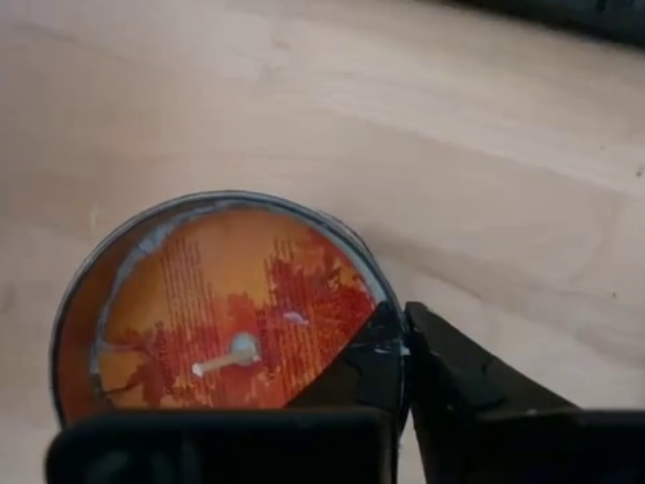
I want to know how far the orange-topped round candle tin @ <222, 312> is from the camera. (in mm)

approx. 119 mm

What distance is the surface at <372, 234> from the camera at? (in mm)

approx. 202 mm

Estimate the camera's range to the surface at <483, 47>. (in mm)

approx. 198 mm

